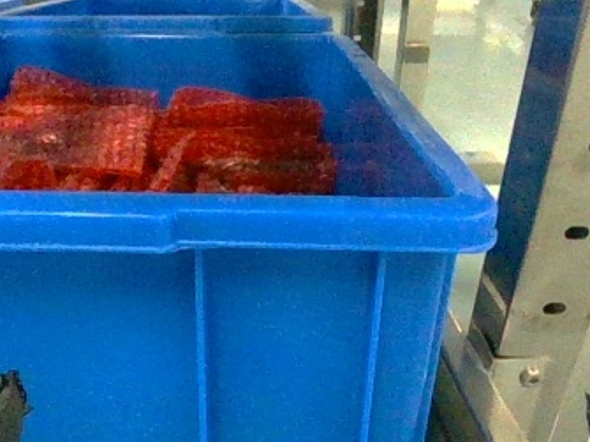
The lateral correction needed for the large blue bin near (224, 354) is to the left.
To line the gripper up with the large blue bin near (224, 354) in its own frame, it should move 2 centimetres to the left and 11 centimetres down.
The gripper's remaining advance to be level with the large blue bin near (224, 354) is 14 centimetres.
